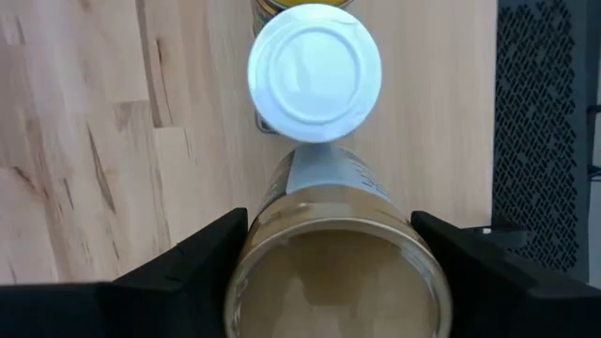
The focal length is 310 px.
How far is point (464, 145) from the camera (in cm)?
22.1
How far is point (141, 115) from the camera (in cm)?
33.7
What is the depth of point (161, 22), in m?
0.325
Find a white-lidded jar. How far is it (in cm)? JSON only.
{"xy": [315, 72], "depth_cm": 10.1}
